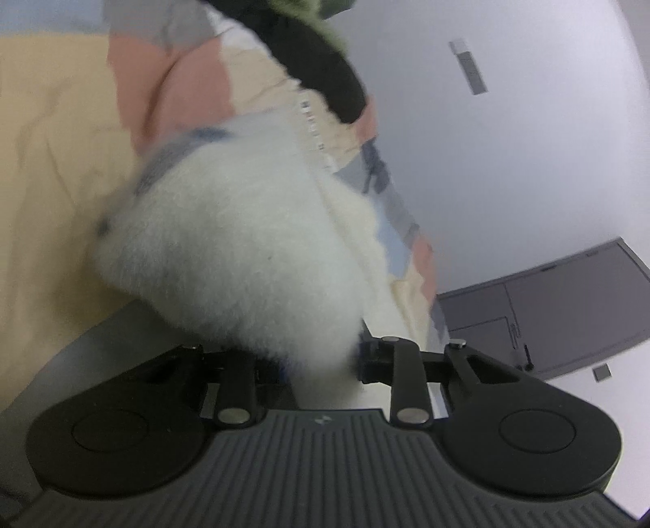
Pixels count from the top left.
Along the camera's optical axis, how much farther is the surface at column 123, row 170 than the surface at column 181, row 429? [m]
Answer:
Roughly 0.12 meters
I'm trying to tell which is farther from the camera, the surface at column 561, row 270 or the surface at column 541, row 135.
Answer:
The surface at column 561, row 270
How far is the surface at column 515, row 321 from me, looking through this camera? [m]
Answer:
Roughly 1.51 meters
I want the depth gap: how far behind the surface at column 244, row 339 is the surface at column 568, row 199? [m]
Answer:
Roughly 1.38 meters
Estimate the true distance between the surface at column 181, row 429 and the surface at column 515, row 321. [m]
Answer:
Roughly 1.88 meters
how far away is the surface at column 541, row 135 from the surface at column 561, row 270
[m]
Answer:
Roughly 0.89 meters
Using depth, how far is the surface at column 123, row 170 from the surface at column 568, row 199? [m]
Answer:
Roughly 2.16 meters
